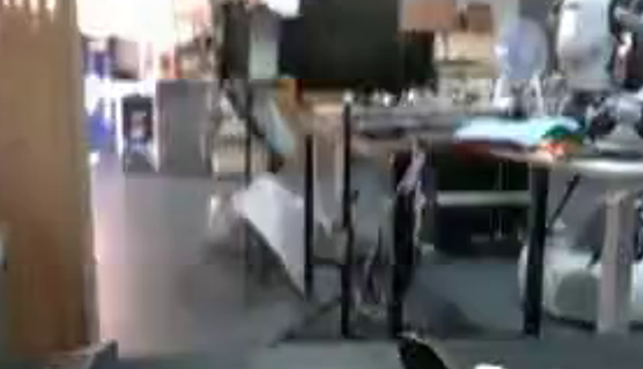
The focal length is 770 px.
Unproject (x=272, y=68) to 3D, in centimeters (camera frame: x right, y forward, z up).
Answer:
(-21.9, 334.1, 50.7)

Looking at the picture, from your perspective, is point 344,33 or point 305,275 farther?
point 305,275

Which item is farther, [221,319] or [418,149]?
[221,319]

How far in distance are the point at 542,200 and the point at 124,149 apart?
5.187 meters

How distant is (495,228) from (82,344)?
11.884ft

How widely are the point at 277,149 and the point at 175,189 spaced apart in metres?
2.086

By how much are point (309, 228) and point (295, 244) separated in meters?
0.138

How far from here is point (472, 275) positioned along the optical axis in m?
3.805

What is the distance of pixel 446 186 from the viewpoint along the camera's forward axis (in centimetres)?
455.7

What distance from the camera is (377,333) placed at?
2.800 meters

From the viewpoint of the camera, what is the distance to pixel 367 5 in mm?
2391

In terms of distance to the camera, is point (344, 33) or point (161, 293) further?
point (161, 293)

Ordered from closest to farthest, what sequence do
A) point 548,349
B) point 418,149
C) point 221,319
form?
point 548,349 → point 418,149 → point 221,319

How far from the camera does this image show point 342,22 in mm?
2415

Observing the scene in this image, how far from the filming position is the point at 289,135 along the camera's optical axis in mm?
4145

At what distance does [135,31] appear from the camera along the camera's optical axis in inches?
299.42

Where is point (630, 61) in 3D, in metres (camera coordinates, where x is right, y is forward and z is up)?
(1.247, 3.296, 0.505)

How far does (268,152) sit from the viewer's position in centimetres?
426.6

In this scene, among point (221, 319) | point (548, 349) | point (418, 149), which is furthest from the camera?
point (221, 319)

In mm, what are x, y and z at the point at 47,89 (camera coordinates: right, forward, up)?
(-398, 1073, 139)

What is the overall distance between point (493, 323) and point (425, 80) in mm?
1846

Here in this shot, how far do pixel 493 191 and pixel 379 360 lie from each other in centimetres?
382.8

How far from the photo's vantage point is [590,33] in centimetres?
312.3
